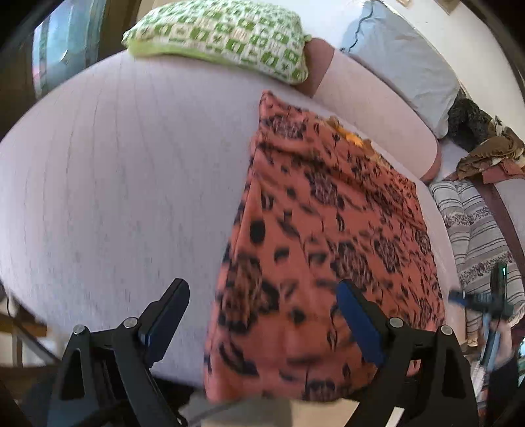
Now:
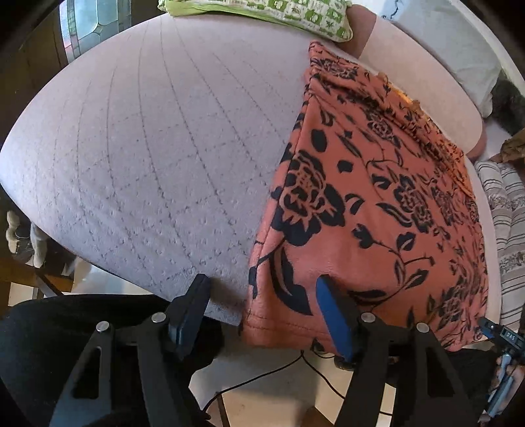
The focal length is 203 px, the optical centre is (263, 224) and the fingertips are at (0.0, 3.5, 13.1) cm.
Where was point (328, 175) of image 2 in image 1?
[264, 269]
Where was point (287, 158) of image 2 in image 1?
[227, 261]
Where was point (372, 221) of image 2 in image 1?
[306, 299]
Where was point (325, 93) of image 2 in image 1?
[269, 166]
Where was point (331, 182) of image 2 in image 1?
[267, 275]
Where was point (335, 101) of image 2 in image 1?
[278, 174]
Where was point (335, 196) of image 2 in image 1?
[270, 288]
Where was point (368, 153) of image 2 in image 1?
[306, 229]
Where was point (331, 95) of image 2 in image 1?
[275, 167]
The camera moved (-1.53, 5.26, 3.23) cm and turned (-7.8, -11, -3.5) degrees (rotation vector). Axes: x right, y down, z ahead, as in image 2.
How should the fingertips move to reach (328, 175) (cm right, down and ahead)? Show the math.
In image 1: (264, 269)
Lens distortion: small
Without the rotation = (264, 269) rotated by (7.8, 11, 3.5) degrees = (301, 242)
Disparity in y = 242 - 175 = 67 px
Pixels from centre = 242 - 224 = 18 px
Depth = (focal length × move down - pixels from centre × move ahead) / disparity = (203 × 5.26 - 18 × 3.23) / 67 = (1067.78 - 58.14) / 67 = 1009.64 / 67 = 15.1 cm
Right of the camera ≈ 5.2 cm
Down from the camera ≈ -3.9 cm
Offset = (right, down, depth) - fingertips = (5.2, -3.9, 15.1) - (0.0, 3.5, 13.1) = (5.2, -7.4, 2.0) cm
If I closed now, would that point be between the fingertips? no
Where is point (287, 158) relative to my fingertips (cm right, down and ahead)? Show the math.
In image 1: (227, 261)
Lens distortion: small
Without the rotation = (227, 261) rotated by (7.8, 11, 3.5) degrees = (265, 232)
Disparity in y = 232 - 158 = 74 px
Pixels from centre = 232 - 224 = 8 px
Depth = (focal length × move down - pixels from centre × move ahead) / disparity = (203 × 5.26 - 8 × 3.23) / 74 = (1067.78 - 25.84) / 74 = 1041.94 / 74 = 14.1 cm
Right of the camera ≈ 1.8 cm
Down from the camera ≈ -4.8 cm
Offset = (right, down, depth) - fingertips = (1.8, -4.8, 14.1) - (0.0, 3.5, 13.1) = (1.8, -8.3, 1.0) cm
If I closed now, would that point be between the fingertips? no
